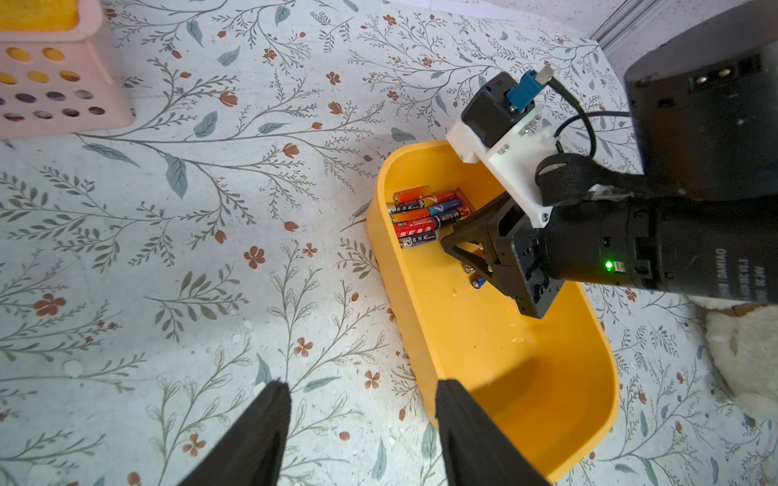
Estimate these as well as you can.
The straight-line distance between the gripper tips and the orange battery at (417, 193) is 0.221 m.
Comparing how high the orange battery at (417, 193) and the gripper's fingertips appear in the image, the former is higher.
